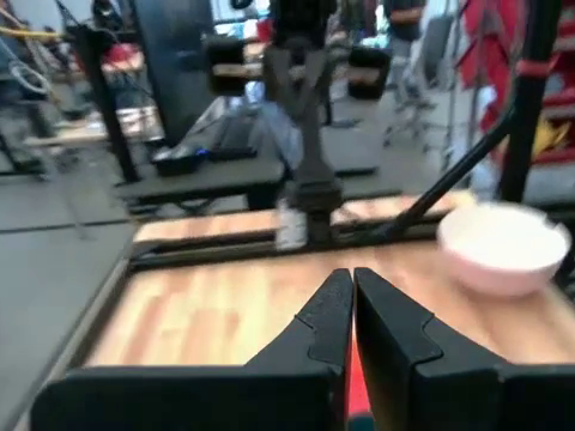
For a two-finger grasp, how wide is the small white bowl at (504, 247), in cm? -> Around 17.6 cm, I'd say.
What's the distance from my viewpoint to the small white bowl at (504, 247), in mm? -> 638 mm from the camera.
